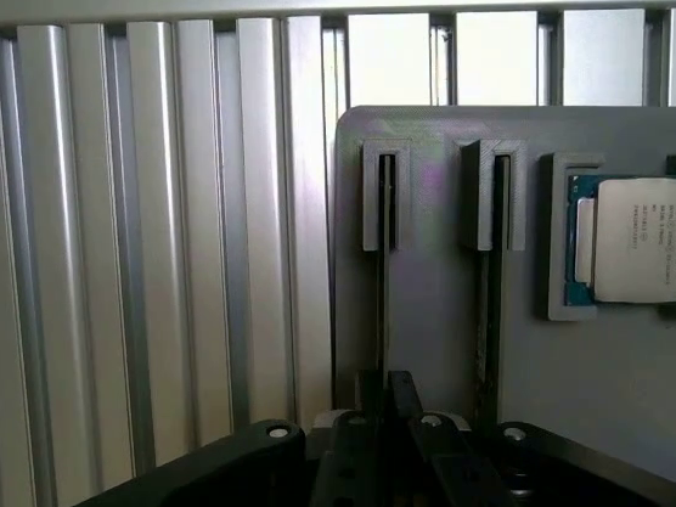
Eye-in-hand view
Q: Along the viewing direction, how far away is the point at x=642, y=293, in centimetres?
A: 16 centimetres
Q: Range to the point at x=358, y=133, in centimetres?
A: 17 centimetres
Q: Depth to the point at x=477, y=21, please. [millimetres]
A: 173 millimetres
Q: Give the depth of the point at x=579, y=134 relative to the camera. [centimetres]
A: 17 centimetres
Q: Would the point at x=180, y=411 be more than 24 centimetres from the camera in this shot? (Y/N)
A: N
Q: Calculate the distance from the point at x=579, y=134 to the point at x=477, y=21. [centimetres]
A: 6 centimetres
